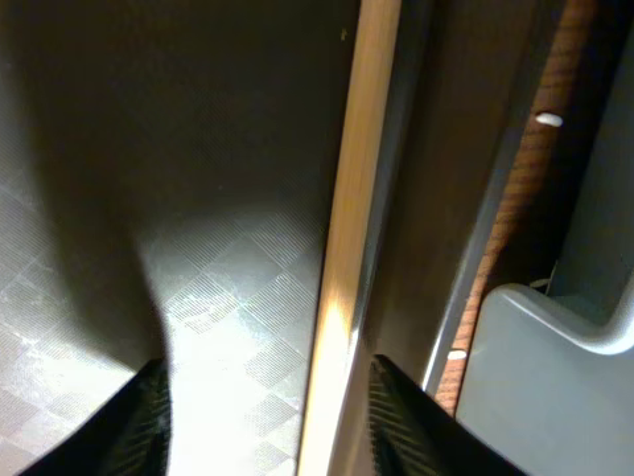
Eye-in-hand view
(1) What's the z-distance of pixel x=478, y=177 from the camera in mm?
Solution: 85mm.
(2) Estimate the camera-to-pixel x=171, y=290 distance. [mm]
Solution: 88mm.
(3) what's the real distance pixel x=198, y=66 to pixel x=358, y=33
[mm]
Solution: 29mm.
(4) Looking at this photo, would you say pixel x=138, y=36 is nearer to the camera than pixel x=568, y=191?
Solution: Yep.
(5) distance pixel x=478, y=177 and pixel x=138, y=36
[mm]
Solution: 66mm.
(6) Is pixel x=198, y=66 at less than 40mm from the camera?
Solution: Nope.
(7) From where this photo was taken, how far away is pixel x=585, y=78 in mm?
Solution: 97mm.
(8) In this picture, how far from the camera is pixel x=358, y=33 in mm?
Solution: 78mm.
